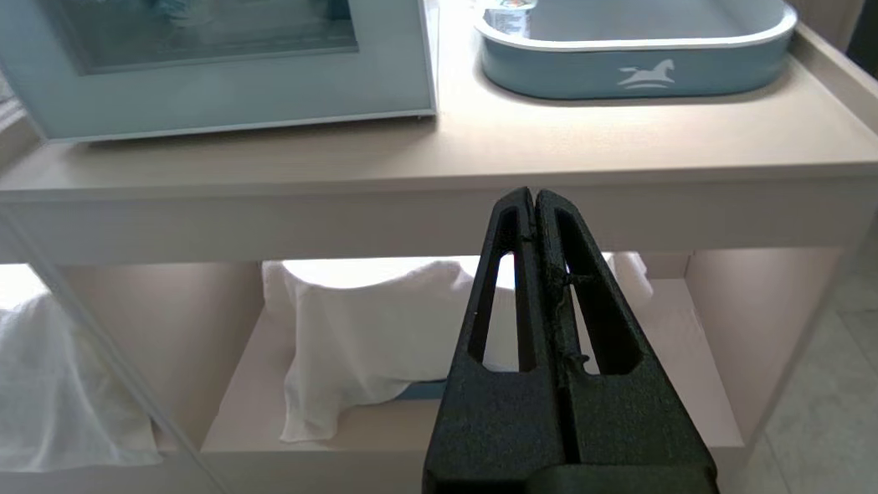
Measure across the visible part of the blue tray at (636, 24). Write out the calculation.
Real span ≈ 32.9 cm
Edge pixels: (476, 30), (797, 19)
Span in the image = sqrt((797 - 476)^2 + (30 - 19)^2) = 321 px
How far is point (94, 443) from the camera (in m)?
0.821
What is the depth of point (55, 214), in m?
0.509
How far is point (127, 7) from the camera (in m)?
0.453
